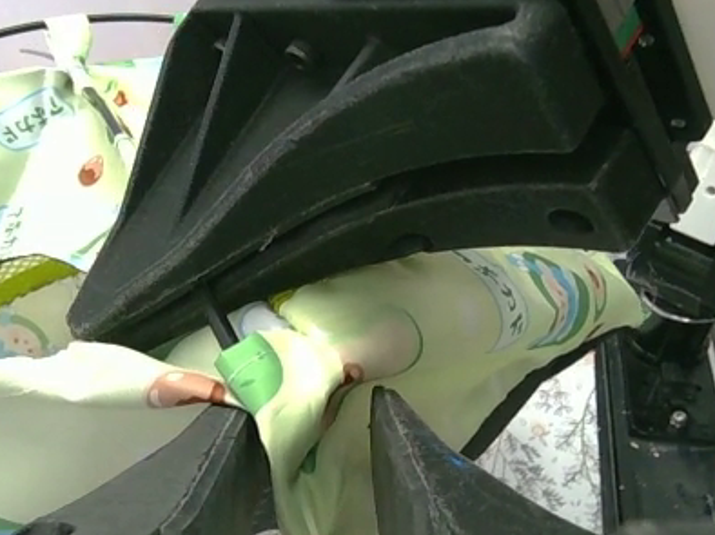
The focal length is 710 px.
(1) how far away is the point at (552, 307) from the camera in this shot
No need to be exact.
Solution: Roughly 20cm.
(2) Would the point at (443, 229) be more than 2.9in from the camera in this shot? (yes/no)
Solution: Yes.
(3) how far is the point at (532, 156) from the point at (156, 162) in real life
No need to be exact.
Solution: Roughly 9cm.
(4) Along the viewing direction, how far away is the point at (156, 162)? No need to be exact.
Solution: Roughly 17cm.
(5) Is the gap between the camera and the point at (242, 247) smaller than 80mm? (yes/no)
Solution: No.
